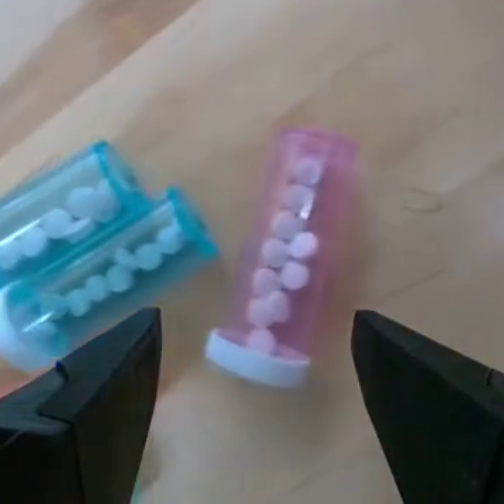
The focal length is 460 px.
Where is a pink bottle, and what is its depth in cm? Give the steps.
Pixel: (260, 345)
Edges: (250, 380), (321, 133)
Apparent size = sqrt((321 - 250)^2 + (380 - 133)^2) = 257 px
Actual size ≈ 7.1 cm
Depth = focal length * actual size / apparent size = 460 * 7.1 / 257 = 12.7 cm
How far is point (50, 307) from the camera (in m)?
0.141
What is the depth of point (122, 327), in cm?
9.2
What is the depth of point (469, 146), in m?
0.124
